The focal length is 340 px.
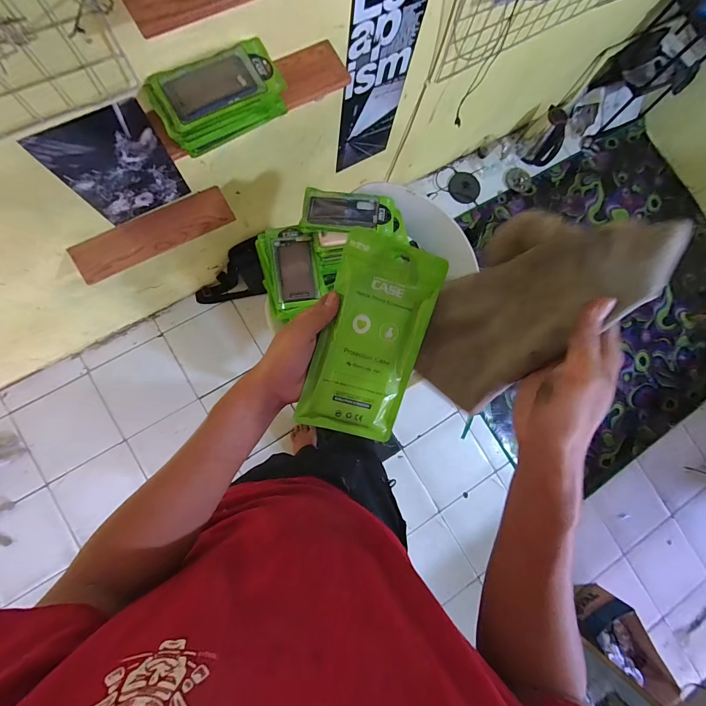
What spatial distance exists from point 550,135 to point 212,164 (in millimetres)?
1454

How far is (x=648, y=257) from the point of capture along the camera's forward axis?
23.3cm

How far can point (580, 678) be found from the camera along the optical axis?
0.282 m

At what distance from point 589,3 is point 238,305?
1.500 metres

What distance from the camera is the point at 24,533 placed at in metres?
1.181

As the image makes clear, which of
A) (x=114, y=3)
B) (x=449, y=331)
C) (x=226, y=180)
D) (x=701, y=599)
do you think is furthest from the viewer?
(x=701, y=599)

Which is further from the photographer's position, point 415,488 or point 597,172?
point 597,172

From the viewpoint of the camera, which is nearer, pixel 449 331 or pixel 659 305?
pixel 449 331

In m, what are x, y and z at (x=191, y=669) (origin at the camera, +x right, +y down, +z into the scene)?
(-0.093, 0.182, 0.197)

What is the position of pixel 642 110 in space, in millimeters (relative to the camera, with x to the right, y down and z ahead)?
(1383, -1160, 1641)

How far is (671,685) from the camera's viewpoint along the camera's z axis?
1245mm

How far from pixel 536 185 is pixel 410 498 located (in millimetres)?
1519

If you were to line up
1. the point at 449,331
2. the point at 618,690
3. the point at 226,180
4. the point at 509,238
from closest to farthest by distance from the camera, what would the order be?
the point at 509,238 → the point at 449,331 → the point at 226,180 → the point at 618,690

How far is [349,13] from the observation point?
2.228 ft

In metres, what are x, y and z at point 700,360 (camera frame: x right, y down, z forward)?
(1.610, 0.036, 1.592)

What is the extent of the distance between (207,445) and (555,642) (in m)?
0.345

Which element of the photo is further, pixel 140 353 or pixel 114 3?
pixel 140 353

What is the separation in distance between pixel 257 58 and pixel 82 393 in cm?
127.4

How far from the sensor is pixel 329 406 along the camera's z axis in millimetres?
367

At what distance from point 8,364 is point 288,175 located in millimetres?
1090

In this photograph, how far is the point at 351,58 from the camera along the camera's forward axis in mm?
775

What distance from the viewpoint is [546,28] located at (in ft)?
3.418

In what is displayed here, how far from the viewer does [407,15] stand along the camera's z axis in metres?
0.750
